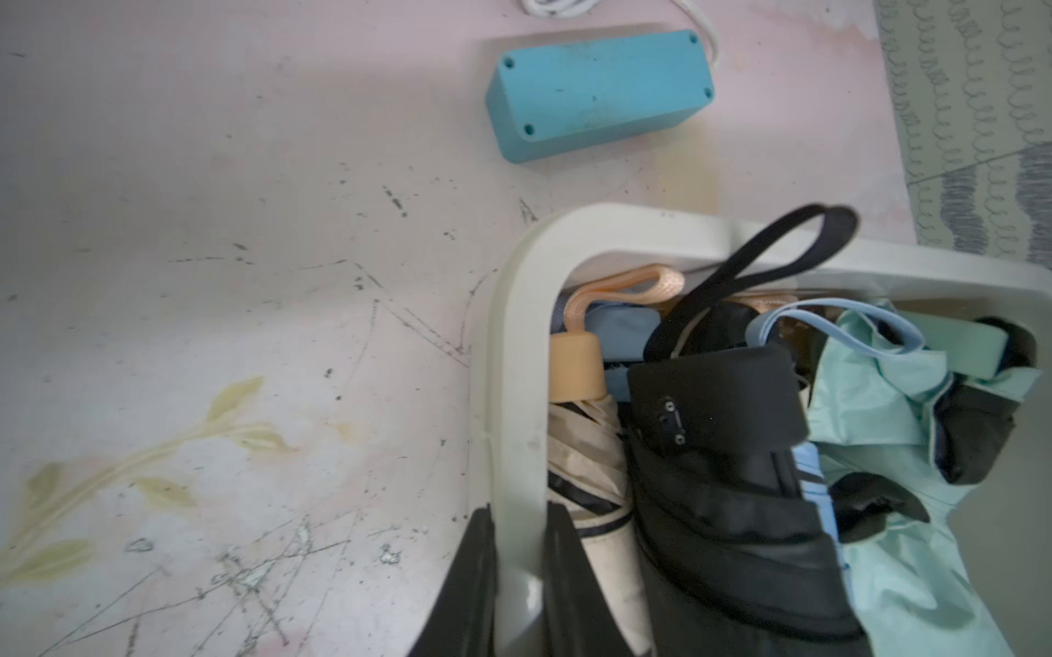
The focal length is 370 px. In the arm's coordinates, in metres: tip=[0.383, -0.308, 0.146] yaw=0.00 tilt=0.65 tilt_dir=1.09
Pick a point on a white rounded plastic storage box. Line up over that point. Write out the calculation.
White rounded plastic storage box: at (589, 242)
Where the gripper would land: (518, 528)
Gap right in the image ~ 0.019 m
Gap up in the image ~ 0.071 m
Image right, in the arm's axes = (cos(yaw), sin(yaw)) = (cos(0.00), sin(0.00)) = (1.000, 0.000)
Image up, in the arm's axes = (-sin(yaw), cos(yaw)) = (0.000, 1.000)
Move = gap right * image right + gap up * image up = 0.019 * (1.000, 0.000) + 0.071 * (0.000, 1.000) = (0.019, 0.071) m
Goal = tip + move = (0.383, -0.308) + (0.019, 0.071) = (0.402, -0.237) m
Distance to move = sqrt(0.019**2 + 0.071**2) = 0.073 m
Lined up already (within 0.02 m)? 0.073 >= 0.02, so no
